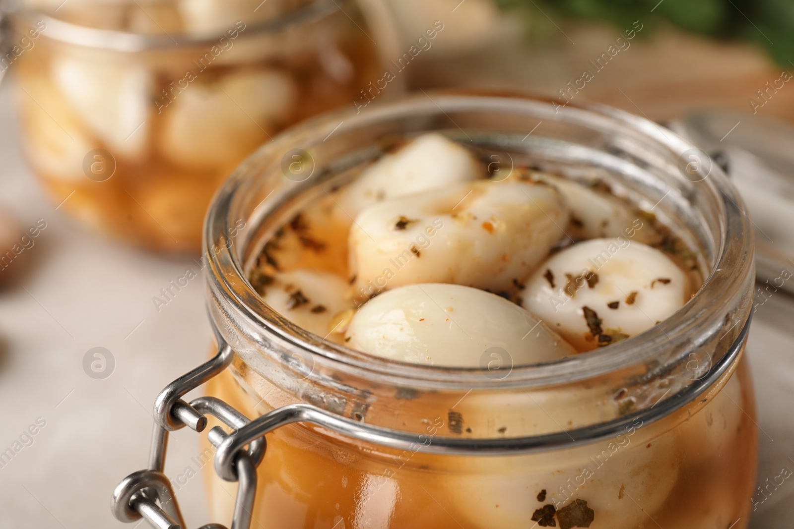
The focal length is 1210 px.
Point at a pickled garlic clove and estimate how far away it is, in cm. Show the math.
Pixel: (452, 329)
Opposite edges: (353, 320), (572, 348)
Apparent size = sqrt((572 - 353)**2 + (348 - 320)**2) = 221 px
Actual size ~ 2.7 cm
Distance from the camera = focal length * actual size / apparent size = 1210 * 2.7 / 221 = 14.8 cm
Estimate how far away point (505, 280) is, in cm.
16.3
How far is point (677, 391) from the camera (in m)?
0.143
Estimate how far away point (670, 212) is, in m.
0.184
